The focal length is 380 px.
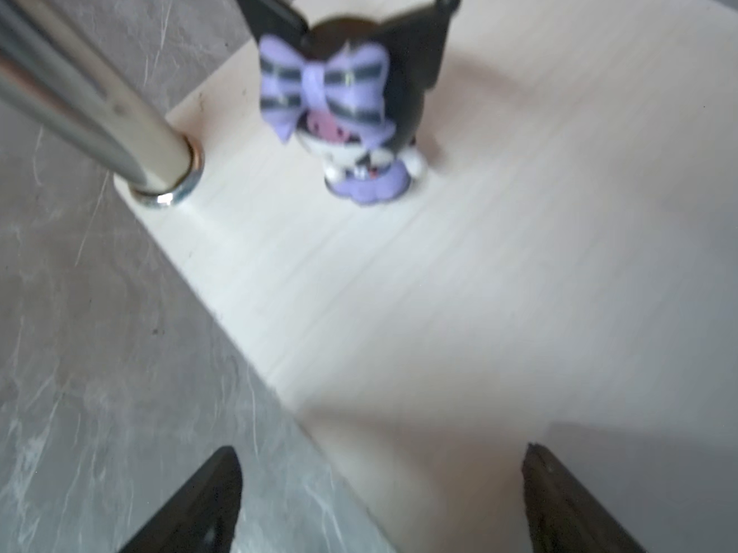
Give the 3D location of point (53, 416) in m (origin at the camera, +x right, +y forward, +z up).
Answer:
(-0.159, 0.200, -0.066)

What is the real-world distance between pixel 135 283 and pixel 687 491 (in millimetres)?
243

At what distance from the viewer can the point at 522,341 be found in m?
0.11

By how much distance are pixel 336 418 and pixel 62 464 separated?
167 mm

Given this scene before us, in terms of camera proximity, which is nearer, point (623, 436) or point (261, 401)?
point (623, 436)

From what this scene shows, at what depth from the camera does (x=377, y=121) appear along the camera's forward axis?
7.8cm

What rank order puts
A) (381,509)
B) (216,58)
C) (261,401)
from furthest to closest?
(216,58) → (261,401) → (381,509)

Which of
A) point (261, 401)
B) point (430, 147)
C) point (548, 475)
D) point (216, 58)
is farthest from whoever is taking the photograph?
point (216, 58)

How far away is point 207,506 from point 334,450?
0.04m

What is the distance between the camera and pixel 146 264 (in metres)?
0.21

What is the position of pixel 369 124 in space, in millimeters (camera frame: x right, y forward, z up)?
(0, 77, 30)

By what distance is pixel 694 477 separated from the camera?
0.10 meters

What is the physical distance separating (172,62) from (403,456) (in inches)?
10.79

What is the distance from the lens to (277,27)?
3.29 inches

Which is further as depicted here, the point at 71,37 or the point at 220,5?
the point at 220,5

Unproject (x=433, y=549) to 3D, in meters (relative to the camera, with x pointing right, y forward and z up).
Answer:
(0.017, 0.101, -0.066)

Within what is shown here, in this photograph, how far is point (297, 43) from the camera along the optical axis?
85 millimetres

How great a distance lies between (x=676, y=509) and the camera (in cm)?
9.4

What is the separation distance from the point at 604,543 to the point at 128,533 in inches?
7.78

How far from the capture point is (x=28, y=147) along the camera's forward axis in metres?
0.25

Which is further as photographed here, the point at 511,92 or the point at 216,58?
the point at 216,58

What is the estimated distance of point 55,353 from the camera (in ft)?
0.69

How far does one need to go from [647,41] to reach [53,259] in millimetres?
309
